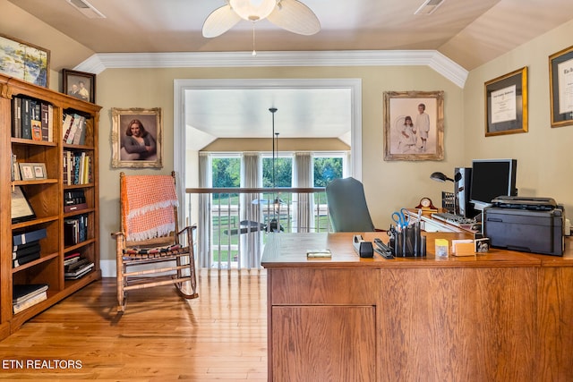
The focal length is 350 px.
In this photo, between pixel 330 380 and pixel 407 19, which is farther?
pixel 407 19

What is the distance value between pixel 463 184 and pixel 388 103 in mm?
1265

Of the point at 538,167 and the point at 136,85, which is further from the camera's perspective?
the point at 136,85

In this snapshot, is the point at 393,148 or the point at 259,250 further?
the point at 259,250

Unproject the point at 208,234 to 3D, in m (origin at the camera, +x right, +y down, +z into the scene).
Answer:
(-0.95, 0.53, 4.21)

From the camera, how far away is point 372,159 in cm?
359

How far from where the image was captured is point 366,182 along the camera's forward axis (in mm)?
3600

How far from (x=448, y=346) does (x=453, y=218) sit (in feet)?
3.99

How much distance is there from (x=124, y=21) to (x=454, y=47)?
9.52 feet

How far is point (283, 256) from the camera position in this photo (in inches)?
62.9

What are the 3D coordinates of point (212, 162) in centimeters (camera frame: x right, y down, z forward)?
(-189, -73, 894)

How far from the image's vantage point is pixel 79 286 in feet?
10.6

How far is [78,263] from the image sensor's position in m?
3.33

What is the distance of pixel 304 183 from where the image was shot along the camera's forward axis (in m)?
8.80

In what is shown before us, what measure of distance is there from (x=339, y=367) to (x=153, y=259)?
1.98 metres

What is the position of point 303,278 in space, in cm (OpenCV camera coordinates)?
(7, 38, 149)

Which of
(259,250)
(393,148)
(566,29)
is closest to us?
(566,29)

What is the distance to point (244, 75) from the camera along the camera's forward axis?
357 cm

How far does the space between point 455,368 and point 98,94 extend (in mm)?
3813

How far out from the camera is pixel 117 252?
2.84 m

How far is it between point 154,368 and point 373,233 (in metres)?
1.50

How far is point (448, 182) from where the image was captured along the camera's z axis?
3.61m

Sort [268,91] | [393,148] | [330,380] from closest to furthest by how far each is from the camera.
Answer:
[330,380], [393,148], [268,91]
